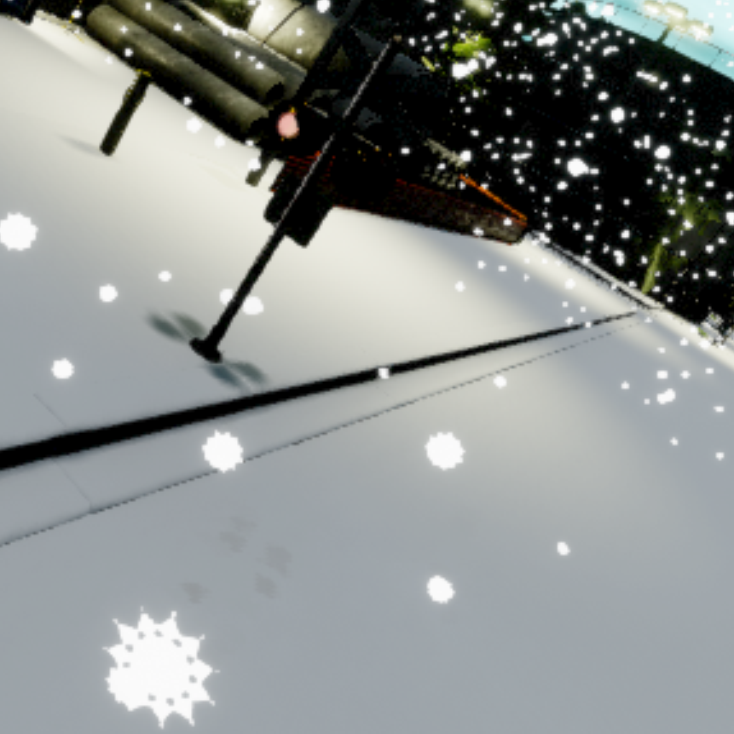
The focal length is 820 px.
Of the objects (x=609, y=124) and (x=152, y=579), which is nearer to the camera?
(x=152, y=579)

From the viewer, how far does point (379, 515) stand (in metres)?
6.77

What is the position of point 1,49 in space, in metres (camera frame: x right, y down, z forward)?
(-6.17, -5.37, 12.48)

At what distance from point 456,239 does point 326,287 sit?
1357 centimetres

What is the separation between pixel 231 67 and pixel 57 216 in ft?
40.7

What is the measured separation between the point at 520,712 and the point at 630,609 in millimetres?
2957

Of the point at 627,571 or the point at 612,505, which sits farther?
the point at 612,505

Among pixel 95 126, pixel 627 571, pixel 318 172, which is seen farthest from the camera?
pixel 95 126

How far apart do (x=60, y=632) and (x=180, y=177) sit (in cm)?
862

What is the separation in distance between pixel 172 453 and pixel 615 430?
10.7 m

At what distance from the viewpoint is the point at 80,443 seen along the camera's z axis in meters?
4.78

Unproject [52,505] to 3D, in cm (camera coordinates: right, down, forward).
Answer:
(-169, 73, 429)

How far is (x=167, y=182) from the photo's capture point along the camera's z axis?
10663 mm

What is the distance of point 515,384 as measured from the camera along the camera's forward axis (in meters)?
13.5

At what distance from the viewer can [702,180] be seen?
48.5 m

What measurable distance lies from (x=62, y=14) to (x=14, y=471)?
18406mm

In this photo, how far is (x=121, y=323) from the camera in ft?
20.2

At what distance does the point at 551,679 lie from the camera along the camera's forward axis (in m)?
6.31

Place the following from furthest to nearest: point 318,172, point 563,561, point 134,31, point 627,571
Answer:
point 134,31 → point 627,571 → point 563,561 → point 318,172

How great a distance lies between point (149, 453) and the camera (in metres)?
5.27

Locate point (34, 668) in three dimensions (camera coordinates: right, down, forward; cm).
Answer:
(-144, 128, 351)

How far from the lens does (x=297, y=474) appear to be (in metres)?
6.51

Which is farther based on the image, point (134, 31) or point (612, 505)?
point (134, 31)
